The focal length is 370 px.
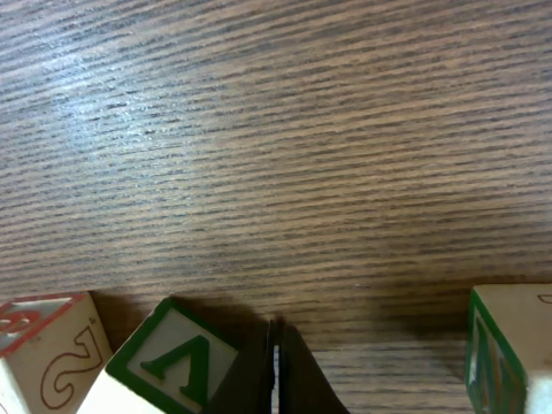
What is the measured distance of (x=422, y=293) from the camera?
8.9cm

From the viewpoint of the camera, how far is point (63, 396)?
0.09 metres

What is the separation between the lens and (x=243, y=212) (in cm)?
9.1

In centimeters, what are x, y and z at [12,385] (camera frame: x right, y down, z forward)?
(-5.9, 4.0, 8.3)

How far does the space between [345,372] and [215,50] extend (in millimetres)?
87

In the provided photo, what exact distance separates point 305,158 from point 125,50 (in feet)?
0.16

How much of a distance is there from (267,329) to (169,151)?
0.05 m

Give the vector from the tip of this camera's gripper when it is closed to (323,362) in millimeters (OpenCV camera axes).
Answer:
(13, 7, 5)

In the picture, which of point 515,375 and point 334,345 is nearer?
point 515,375

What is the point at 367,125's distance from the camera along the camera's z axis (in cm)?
8.0

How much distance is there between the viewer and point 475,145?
7.7cm

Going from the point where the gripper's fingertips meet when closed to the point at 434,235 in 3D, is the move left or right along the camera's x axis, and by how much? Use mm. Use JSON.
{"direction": "right", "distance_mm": 36}

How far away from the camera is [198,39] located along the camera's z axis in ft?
0.27

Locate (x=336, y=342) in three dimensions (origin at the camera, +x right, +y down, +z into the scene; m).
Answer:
(0.016, 0.035, 0.097)

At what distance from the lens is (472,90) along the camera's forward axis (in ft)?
0.24

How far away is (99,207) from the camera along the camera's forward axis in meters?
0.10

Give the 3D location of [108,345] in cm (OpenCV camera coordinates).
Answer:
(-5.0, 4.1, 11.1)

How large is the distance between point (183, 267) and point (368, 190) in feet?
0.17

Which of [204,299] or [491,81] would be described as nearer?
[491,81]

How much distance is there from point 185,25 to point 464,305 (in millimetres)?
90

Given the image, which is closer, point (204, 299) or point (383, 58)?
point (383, 58)

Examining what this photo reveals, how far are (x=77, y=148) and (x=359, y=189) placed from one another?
0.07m

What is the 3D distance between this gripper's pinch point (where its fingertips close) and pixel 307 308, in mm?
12

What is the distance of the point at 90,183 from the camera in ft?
0.32
